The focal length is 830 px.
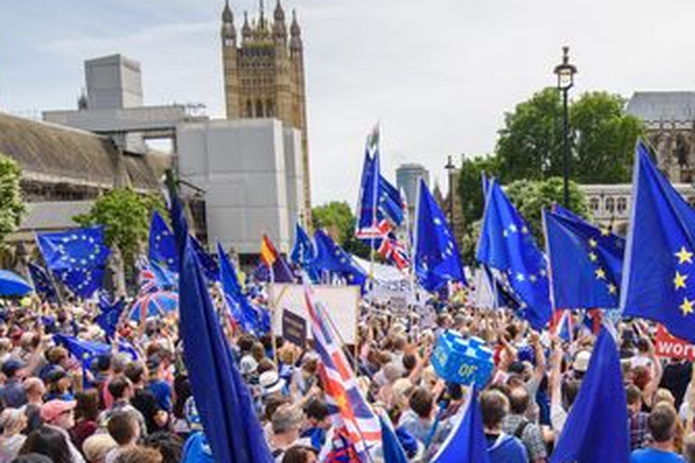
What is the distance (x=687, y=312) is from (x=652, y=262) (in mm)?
407

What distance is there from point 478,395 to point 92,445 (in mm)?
2876

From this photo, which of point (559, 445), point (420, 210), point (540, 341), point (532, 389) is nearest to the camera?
point (559, 445)

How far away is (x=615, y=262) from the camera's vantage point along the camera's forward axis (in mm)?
8187

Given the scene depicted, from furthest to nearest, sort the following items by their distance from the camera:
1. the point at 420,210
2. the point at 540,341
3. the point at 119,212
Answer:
1. the point at 119,212
2. the point at 420,210
3. the point at 540,341

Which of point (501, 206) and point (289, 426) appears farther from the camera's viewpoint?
point (501, 206)

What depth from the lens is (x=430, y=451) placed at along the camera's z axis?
23.1 feet

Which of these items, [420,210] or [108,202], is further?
[108,202]

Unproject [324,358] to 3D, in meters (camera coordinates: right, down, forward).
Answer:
(-0.15, 0.88, 5.82)

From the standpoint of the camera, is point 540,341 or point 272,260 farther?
point 272,260

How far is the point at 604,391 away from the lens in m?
3.76

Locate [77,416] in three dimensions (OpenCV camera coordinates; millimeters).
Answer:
(-2540, 1796, 8387)

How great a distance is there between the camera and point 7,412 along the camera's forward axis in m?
7.46

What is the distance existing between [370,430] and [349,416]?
163 millimetres

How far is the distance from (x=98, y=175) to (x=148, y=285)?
6358 cm

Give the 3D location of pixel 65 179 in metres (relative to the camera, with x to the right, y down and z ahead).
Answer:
(-22.33, -3.81, 73.71)

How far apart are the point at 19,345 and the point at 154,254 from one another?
180 inches

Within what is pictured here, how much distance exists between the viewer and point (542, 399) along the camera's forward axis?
948 cm

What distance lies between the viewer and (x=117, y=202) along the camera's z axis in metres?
60.4

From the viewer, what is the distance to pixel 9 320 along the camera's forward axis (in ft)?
79.7

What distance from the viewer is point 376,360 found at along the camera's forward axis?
40.0 feet

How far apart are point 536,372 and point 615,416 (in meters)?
5.62

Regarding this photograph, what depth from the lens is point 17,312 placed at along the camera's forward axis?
87.9 ft
